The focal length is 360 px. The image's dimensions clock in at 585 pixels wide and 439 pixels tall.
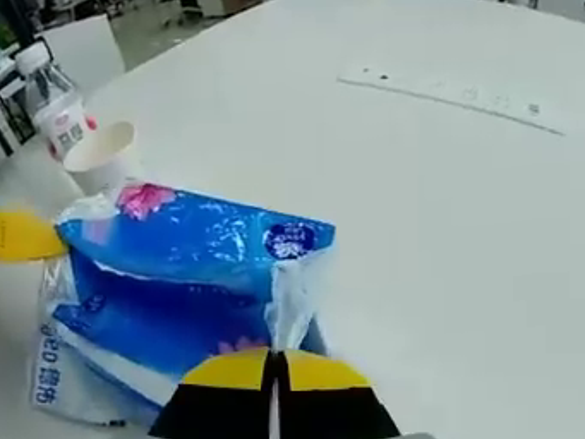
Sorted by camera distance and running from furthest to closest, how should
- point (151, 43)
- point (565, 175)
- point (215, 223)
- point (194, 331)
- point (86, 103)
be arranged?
point (151, 43) → point (86, 103) → point (565, 175) → point (215, 223) → point (194, 331)

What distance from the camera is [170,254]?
153 millimetres

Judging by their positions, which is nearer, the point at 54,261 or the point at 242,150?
the point at 54,261

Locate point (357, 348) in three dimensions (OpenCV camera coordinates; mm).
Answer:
(40, 78, 207)

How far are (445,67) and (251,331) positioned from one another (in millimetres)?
460

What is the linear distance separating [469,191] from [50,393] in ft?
1.166

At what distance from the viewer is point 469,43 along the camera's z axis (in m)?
0.498

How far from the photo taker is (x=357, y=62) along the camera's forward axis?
485 millimetres

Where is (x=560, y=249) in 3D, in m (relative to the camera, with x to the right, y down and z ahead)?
(0.204, 0.027, 0.221)

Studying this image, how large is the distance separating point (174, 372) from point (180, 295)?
0.033 meters

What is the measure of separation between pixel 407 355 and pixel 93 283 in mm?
175

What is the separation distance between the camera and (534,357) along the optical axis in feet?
0.574

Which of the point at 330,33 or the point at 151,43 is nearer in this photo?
the point at 330,33

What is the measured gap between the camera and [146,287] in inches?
5.67

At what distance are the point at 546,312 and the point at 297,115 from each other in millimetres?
322

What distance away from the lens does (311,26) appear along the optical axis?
2.122 feet

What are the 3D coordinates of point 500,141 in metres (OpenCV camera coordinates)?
(0.210, -0.074, 0.317)

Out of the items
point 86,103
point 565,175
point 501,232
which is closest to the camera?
point 501,232

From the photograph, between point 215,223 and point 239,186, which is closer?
point 215,223

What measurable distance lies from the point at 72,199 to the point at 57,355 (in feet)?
0.698

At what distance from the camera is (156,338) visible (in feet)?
0.460

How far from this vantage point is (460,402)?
0.170 m

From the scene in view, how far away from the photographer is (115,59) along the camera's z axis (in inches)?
70.24
